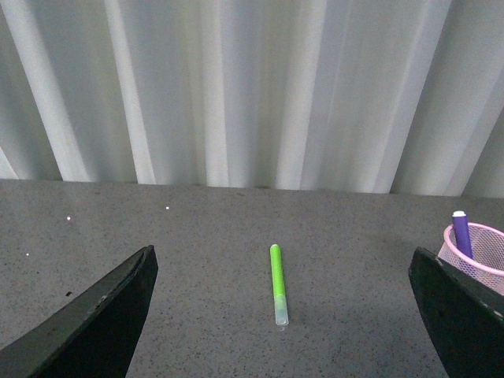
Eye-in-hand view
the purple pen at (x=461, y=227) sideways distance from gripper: Right: 10.2in.
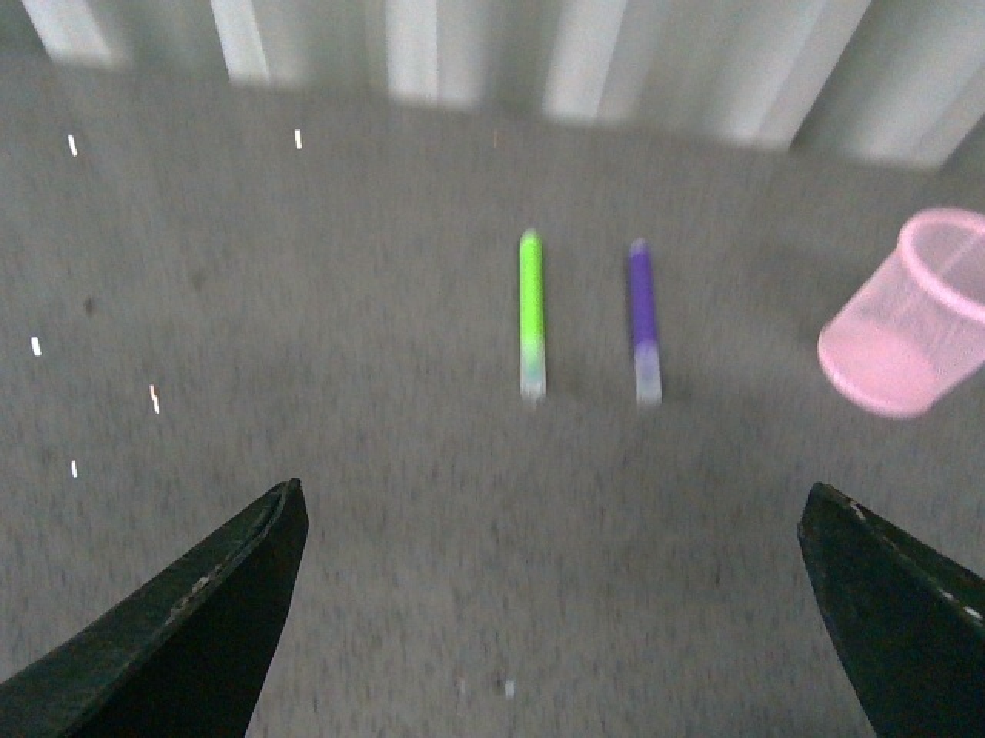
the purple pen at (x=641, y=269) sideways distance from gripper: Right: 3.9in.
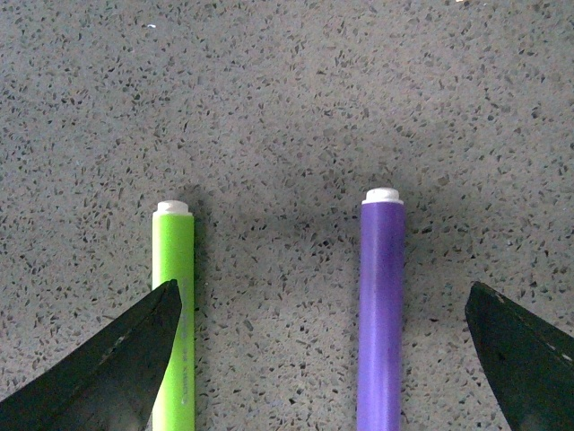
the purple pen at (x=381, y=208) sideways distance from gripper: Right: 1.0in.
